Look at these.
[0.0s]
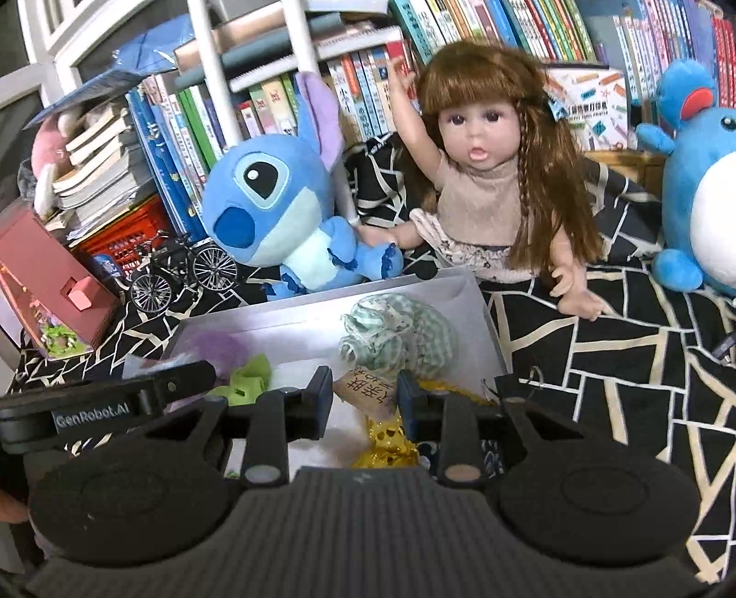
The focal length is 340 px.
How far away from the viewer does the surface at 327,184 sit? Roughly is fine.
Close to 30 cm.
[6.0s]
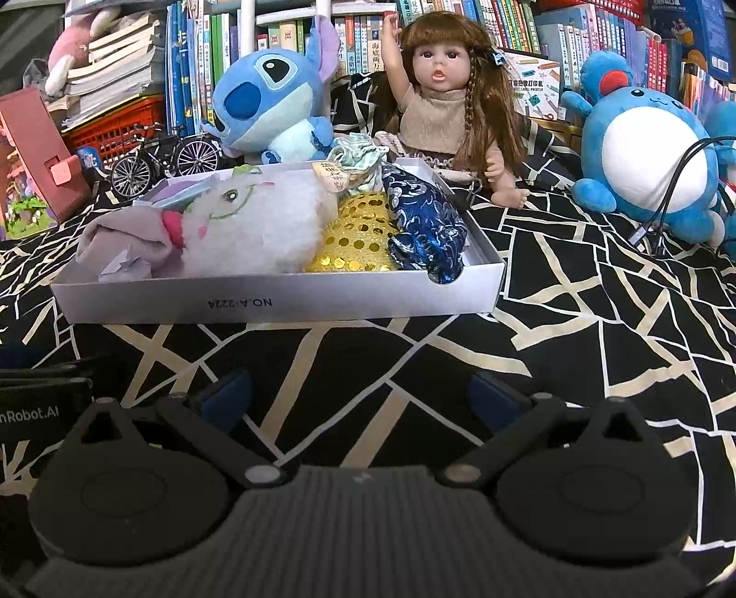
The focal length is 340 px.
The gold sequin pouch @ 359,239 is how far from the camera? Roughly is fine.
Roughly 20 cm.
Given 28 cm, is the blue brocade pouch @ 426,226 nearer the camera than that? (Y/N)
Y
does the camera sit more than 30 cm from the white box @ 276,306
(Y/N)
N
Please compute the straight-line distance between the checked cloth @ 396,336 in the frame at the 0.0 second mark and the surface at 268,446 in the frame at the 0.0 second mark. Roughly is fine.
That's roughly 13 cm.
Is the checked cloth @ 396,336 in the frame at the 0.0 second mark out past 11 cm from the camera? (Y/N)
Y
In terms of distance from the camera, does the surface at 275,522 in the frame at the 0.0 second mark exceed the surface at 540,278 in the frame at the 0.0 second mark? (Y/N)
N
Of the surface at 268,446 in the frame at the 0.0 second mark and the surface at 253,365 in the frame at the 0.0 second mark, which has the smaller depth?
The surface at 268,446 in the frame at the 0.0 second mark, by the look of it.
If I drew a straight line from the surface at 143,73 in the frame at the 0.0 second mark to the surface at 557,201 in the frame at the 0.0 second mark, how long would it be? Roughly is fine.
Best guess: 49 cm.
